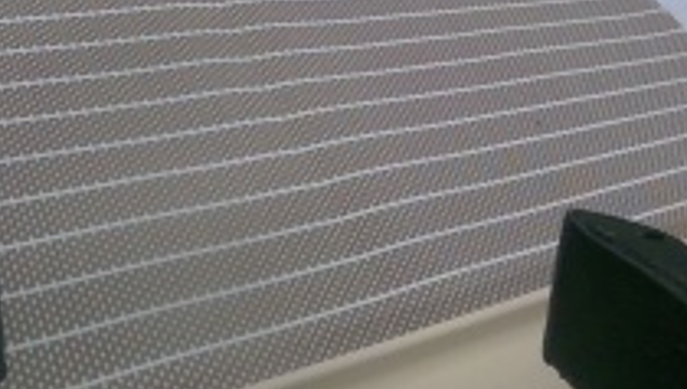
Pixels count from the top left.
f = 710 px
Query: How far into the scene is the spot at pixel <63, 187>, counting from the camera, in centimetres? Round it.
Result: 18
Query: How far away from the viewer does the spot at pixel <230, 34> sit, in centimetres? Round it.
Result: 23
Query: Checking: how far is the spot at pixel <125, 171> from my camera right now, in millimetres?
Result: 186
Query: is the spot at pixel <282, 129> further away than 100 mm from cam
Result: yes
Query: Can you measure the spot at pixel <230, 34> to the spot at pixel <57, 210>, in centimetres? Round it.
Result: 9
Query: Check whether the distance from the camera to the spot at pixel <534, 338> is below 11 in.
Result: yes
